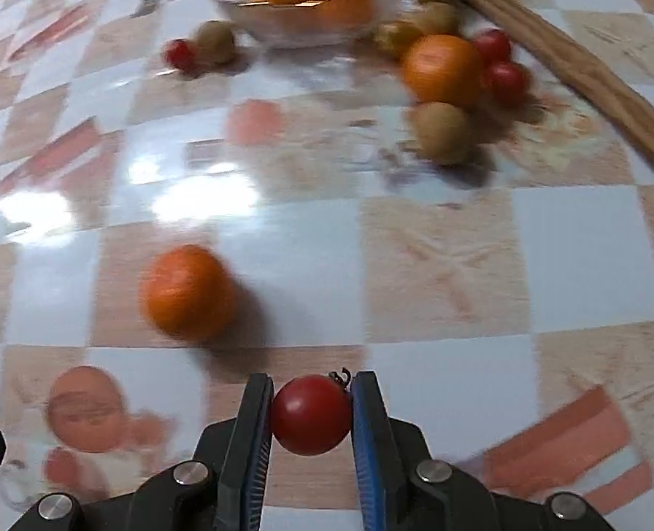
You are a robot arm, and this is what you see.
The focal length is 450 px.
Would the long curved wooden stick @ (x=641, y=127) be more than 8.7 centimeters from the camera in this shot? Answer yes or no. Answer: Yes
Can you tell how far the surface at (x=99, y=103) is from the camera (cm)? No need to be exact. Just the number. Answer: 25
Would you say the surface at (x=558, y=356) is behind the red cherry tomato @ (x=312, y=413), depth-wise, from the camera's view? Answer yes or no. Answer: Yes
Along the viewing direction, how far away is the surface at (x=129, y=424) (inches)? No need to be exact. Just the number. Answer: 7
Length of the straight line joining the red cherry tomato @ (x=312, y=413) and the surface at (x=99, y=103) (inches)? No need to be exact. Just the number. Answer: 10
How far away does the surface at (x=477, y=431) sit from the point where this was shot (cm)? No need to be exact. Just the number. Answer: 15
